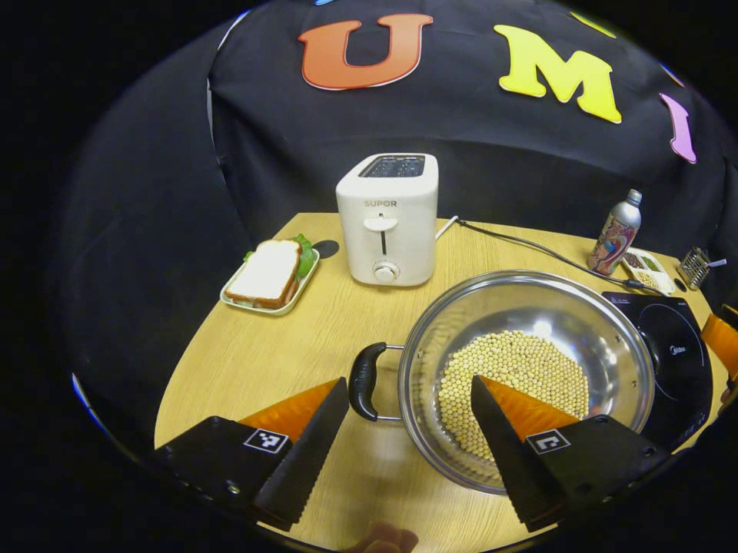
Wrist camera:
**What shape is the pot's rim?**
Round.

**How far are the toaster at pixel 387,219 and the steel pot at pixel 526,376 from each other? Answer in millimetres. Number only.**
247

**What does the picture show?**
A gripper reaches over a wooden table with a toaster, a sandwich on a tray, a metal pot of small beige beads or beans, and a few other kitchen items, in front of a black cloth with colourful letters.

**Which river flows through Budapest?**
The Danube flows through Budapest.

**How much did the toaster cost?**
Can't tell from the photo.

